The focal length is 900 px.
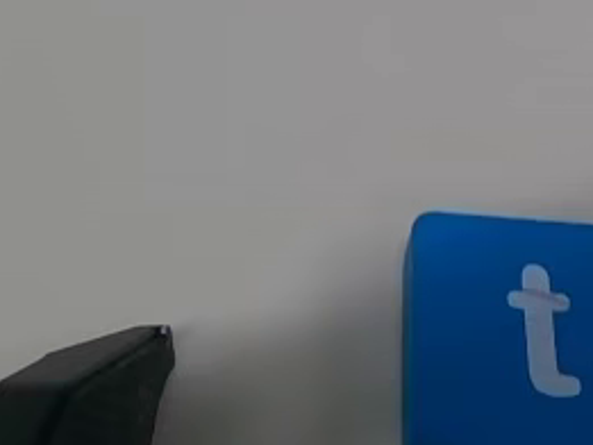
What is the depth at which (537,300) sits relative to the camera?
110mm

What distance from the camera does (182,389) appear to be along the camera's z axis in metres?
0.112

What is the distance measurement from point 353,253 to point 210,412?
0.101 ft

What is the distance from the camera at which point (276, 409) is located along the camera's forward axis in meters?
0.111

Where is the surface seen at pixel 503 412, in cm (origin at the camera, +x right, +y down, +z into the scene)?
(2.4, 2.2, 10.1)

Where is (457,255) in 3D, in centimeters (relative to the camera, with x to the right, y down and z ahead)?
(2.1, 0.4, 11.3)

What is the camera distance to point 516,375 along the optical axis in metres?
0.104

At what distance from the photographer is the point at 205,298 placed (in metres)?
0.120

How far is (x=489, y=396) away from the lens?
10.2 cm

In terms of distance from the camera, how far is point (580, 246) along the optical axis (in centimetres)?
11.6

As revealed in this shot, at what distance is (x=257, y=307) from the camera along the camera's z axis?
0.120 meters

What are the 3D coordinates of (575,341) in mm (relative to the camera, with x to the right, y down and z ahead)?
(34, 15, 107)

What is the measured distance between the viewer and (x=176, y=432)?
0.108 meters
